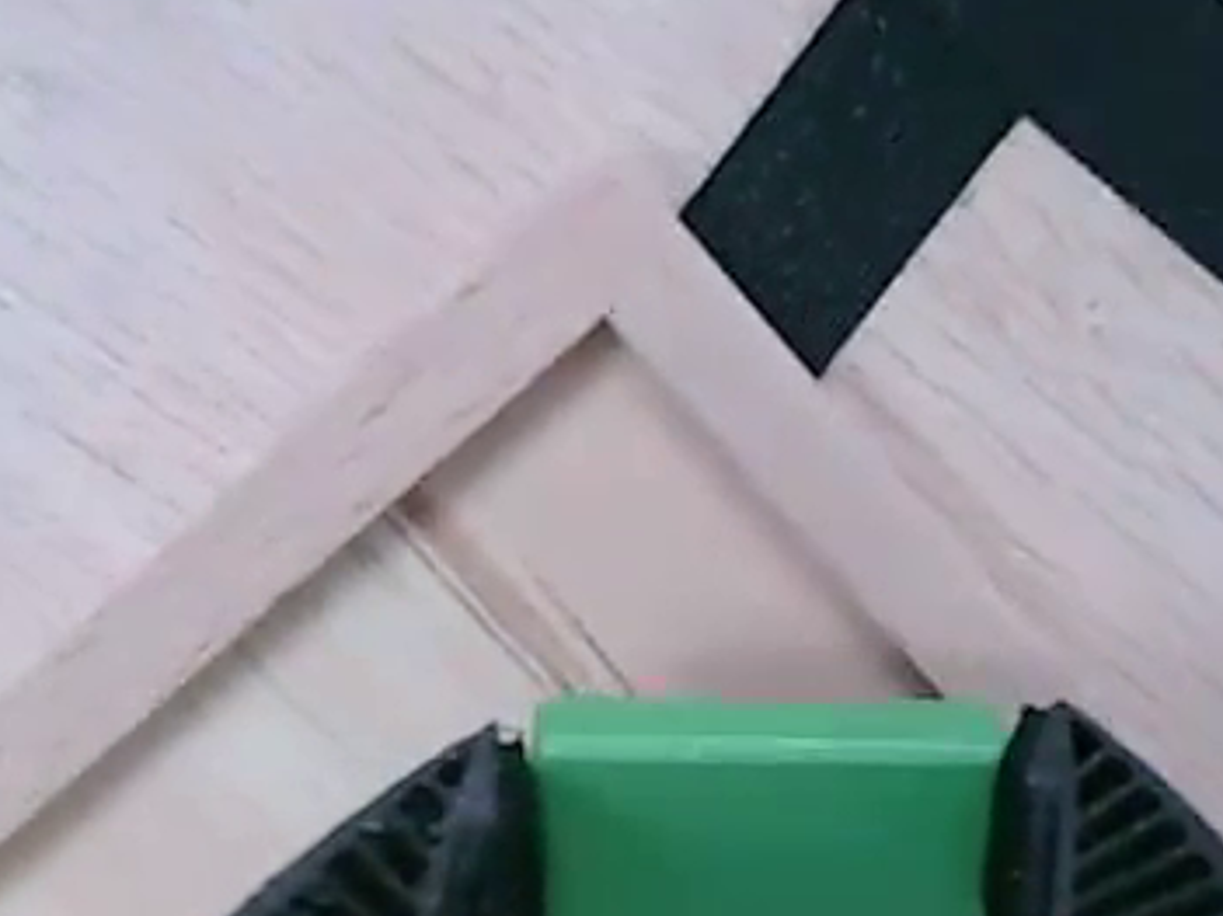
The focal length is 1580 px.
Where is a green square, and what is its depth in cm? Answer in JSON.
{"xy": [764, 872], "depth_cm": 13.0}
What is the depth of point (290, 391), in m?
0.140
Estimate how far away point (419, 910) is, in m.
0.107
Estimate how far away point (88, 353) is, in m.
0.139
